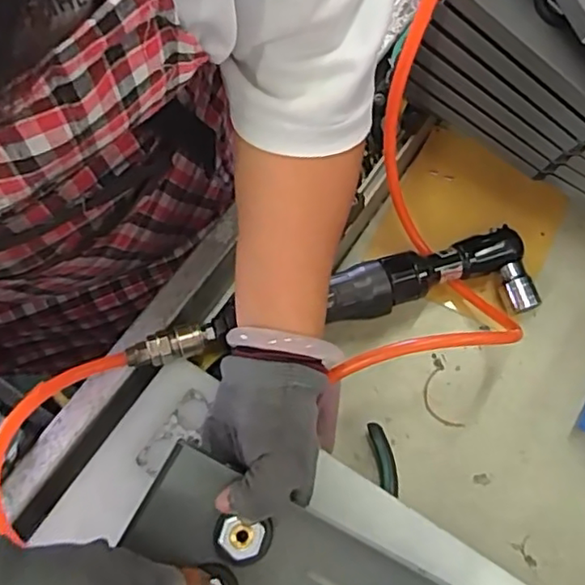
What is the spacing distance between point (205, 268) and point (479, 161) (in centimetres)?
27.2

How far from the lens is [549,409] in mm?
460

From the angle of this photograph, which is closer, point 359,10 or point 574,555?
point 359,10

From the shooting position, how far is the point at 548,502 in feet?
1.430

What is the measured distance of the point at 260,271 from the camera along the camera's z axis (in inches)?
13.76

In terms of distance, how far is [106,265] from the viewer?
43.2cm

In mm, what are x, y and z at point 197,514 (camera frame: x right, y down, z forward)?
(-49, 118, 344)

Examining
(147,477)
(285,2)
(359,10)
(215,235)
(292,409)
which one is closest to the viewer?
(285,2)

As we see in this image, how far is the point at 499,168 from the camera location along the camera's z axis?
21.04 inches

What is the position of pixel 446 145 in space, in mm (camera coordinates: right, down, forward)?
(144, -138, 545)

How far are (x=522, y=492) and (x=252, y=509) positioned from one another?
0.228 metres

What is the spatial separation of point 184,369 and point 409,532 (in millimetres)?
179

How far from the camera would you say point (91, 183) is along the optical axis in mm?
341

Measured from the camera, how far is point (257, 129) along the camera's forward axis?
0.326 m

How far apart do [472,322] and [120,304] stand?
0.981 feet

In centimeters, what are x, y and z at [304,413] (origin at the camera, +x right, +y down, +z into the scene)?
(0.8, 6.5, 33.6)

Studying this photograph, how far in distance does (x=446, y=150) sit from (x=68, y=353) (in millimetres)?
416

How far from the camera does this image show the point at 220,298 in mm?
474

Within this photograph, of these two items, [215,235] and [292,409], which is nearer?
[292,409]

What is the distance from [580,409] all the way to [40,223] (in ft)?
1.297

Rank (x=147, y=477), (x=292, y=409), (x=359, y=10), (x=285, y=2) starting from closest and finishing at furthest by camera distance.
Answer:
1. (x=285, y=2)
2. (x=359, y=10)
3. (x=292, y=409)
4. (x=147, y=477)

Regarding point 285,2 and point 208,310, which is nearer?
point 285,2

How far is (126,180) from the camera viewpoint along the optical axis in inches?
14.21
